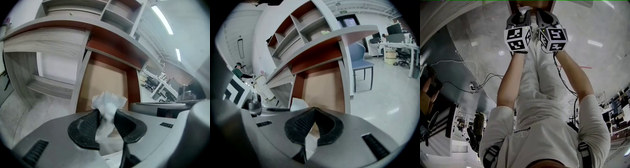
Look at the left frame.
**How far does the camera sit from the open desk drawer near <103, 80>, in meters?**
Approximately 0.186 m.

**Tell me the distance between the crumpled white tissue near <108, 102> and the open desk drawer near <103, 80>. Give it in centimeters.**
Approximately 10.6 cm.

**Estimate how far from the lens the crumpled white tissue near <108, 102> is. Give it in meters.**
Approximately 0.090 m.

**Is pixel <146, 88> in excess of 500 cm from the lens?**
No.

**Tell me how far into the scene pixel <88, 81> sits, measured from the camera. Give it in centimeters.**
Approximately 16.6 cm.

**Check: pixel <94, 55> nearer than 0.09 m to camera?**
No.

